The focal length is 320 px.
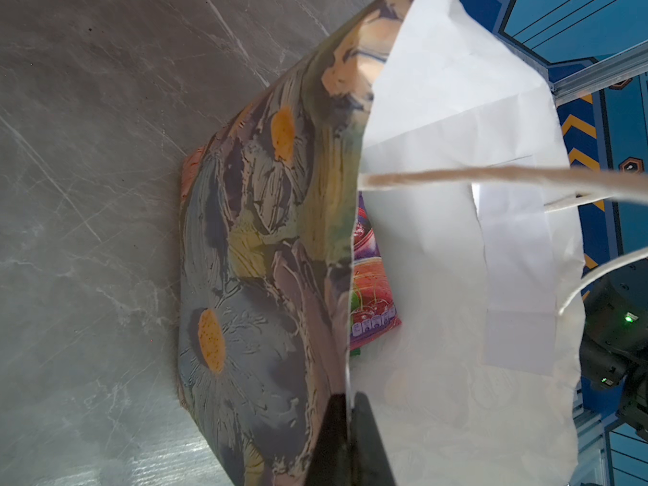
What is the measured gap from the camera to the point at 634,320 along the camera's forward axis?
240 millimetres

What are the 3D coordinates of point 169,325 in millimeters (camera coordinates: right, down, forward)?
(-138, 69, 309)

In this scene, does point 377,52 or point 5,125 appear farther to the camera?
point 5,125

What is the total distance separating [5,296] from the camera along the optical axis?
262 mm

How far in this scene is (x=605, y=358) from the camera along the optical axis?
28.2cm

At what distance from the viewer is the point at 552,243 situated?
0.774 ft

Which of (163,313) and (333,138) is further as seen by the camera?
(163,313)

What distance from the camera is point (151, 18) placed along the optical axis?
1.039 ft

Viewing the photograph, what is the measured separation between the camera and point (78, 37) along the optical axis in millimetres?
290

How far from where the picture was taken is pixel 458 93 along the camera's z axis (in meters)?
0.166

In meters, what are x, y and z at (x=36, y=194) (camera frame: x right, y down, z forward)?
(-0.223, -0.037, 0.272)

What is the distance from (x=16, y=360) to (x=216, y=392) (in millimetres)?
167

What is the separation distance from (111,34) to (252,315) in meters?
0.298

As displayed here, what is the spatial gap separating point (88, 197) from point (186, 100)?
0.397ft

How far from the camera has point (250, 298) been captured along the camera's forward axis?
155 mm

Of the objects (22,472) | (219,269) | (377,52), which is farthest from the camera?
(22,472)

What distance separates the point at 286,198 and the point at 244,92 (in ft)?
0.936

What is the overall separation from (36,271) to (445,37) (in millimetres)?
322

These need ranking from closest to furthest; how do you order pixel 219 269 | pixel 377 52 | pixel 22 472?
pixel 377 52 < pixel 219 269 < pixel 22 472

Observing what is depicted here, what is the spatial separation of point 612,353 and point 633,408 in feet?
0.140

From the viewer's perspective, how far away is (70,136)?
0.932 feet

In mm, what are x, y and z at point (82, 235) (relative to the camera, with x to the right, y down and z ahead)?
(-196, -6, 284)
